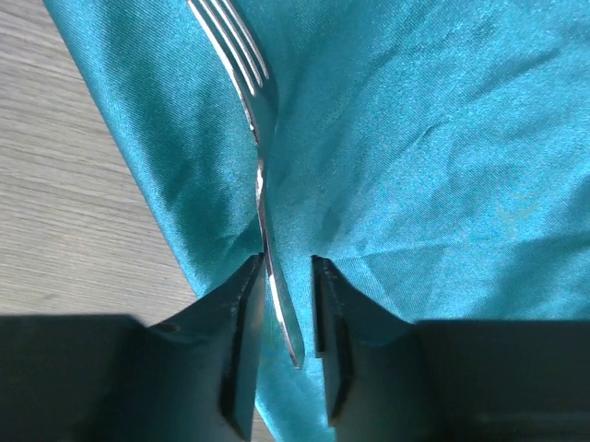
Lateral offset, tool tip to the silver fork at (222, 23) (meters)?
Left 0.018 metres.
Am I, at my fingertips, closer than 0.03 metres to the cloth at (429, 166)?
Nope.
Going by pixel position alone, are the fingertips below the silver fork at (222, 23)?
Yep.
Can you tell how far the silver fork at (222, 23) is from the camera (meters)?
Roughly 0.102 metres.
